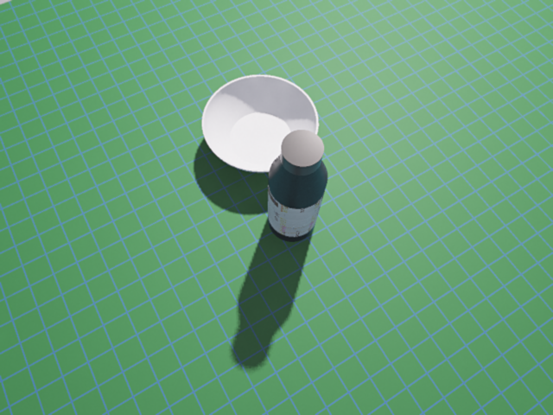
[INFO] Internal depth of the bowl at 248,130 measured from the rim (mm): 31
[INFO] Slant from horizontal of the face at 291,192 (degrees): 68
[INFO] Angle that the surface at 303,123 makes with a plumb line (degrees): 40
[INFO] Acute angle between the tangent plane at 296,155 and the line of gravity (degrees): 90
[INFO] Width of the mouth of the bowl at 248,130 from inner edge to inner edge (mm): 112
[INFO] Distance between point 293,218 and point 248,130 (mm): 141
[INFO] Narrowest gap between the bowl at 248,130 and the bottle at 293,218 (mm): 16
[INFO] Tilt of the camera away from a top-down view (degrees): 24
